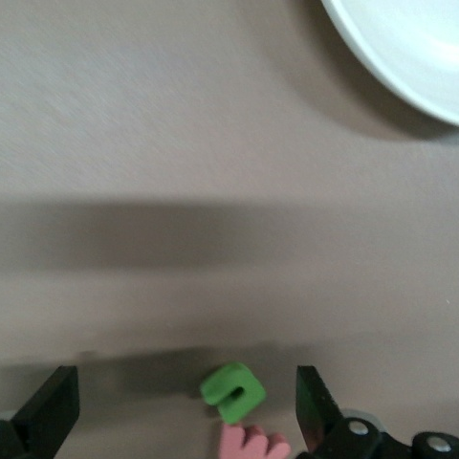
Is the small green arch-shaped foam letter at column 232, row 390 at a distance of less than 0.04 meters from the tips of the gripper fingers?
Yes
